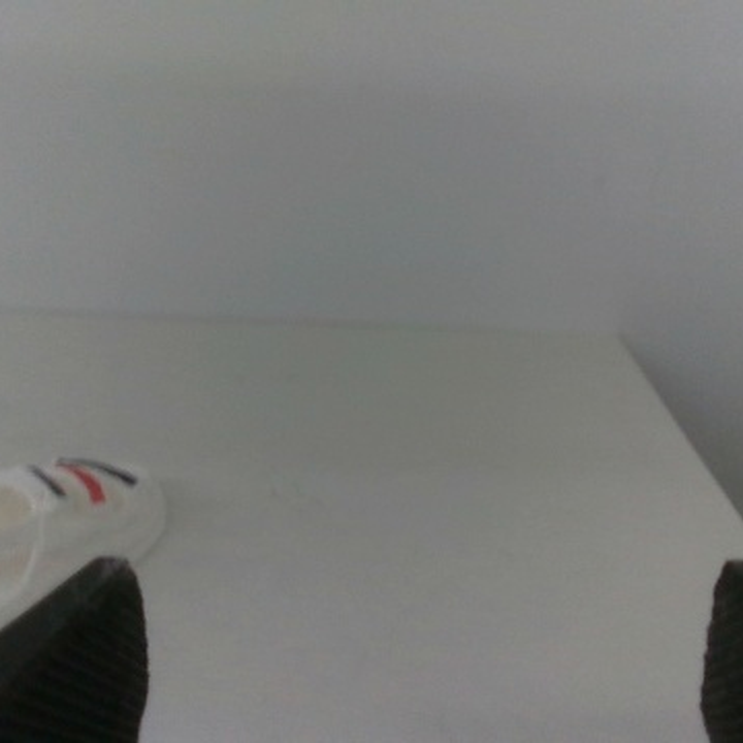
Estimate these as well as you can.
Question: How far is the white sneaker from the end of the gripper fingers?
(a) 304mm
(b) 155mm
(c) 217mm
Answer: a

